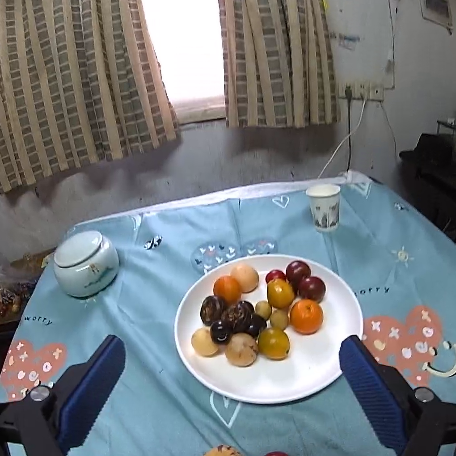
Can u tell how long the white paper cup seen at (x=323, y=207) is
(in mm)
98
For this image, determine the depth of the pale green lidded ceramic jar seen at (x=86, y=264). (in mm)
438
